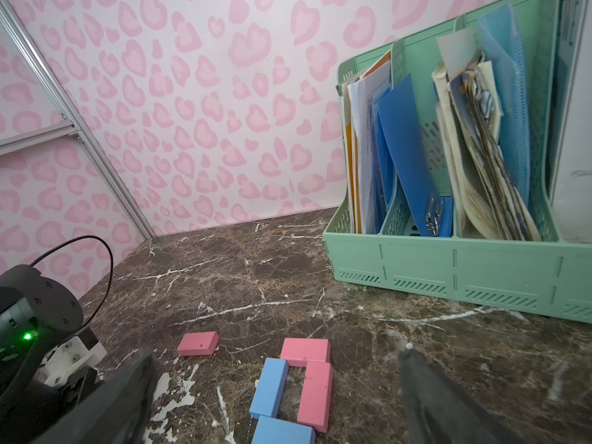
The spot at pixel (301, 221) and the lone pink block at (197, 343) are 34.0 centimeters apart.
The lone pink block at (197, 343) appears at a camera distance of 37.5 centimeters.
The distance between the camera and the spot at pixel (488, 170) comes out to 27.9 centimeters.
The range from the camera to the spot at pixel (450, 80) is 26.1 centimeters.
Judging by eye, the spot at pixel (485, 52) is 26.6 centimeters from the camera.
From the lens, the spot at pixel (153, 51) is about 57.3 centimeters away.
